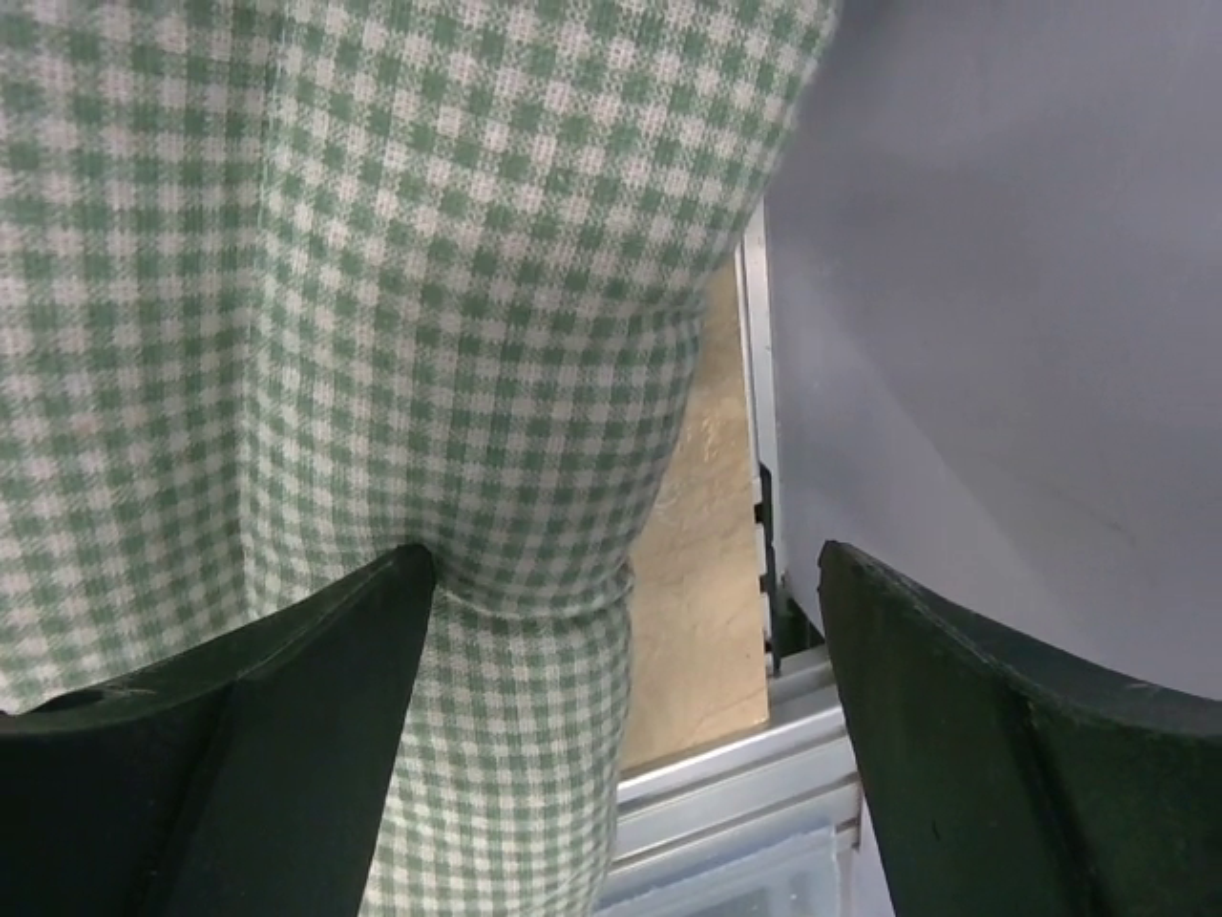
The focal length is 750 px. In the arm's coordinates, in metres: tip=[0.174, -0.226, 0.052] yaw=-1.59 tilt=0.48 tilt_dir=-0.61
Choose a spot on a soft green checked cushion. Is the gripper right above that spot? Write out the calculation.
Soft green checked cushion: pixel (354, 268)
Where the gripper would land: (617, 556)
Error right in the picture ≈ -0.041 m
Error up in the picture ≈ 0.060 m
Picture right, in the arm's axes = (cos(yaw), sin(yaw)) = (cos(-1.59), sin(-1.59)) = (-0.019, -1.000)
Picture up, in the arm's axes = (-sin(yaw), cos(yaw)) = (1.000, -0.019)
Move = error right × picture right + error up × picture up = -0.041 × (-0.019, -1.000) + 0.060 × (1.000, -0.019) = (0.061, 0.040) m
Target = tip + move = (0.174, -0.226) + (0.061, 0.040) = (0.235, -0.186) m
Length of the move = √(0.061² + 0.040²) = 0.073 m
Lined up (within 0.02 m)? 0.073 ≥ 0.02, so no
